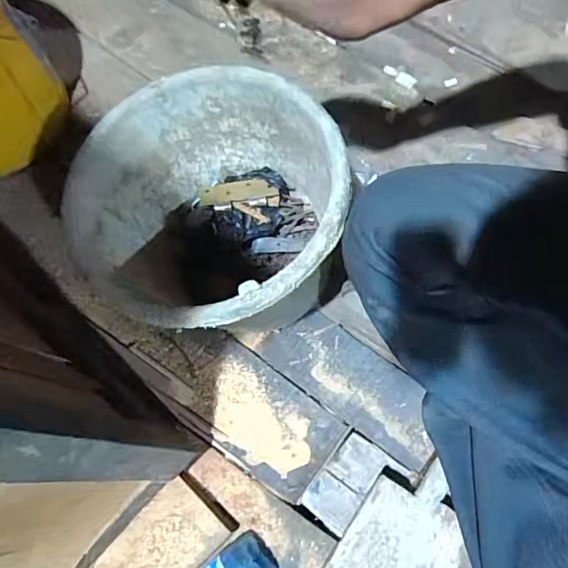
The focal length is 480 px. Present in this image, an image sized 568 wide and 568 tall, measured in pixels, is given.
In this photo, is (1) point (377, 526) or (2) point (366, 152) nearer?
(1) point (377, 526)

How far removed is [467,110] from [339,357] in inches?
16.92

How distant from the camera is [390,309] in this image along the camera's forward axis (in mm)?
423

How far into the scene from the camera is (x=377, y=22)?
39.1cm

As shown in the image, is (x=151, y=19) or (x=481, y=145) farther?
(x=151, y=19)

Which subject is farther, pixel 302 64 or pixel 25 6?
pixel 25 6

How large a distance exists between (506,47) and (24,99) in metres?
0.71

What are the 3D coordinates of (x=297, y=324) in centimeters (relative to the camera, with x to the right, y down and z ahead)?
(2.3, 5.5, 63.6)

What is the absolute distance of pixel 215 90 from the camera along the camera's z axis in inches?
22.15

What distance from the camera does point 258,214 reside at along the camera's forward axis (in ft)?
2.08

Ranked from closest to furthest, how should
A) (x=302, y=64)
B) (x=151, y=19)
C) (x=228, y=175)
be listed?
(x=228, y=175), (x=302, y=64), (x=151, y=19)

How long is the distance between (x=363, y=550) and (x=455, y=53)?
70.8cm

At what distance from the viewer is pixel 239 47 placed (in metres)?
0.81

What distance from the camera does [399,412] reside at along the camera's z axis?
1.873 feet

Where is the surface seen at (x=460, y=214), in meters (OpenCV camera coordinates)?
(0.151, -0.059, 0.392)

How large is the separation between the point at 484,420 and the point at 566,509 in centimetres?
10.3

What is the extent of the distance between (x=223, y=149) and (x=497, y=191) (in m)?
0.35

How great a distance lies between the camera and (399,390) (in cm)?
58.2

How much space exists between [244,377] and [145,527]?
0.636 feet

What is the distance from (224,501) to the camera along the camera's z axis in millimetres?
560

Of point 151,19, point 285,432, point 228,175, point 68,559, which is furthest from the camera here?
point 151,19

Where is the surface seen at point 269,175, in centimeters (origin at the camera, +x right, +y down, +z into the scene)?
(-1.2, -14.1, 65.5)

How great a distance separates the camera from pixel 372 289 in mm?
428
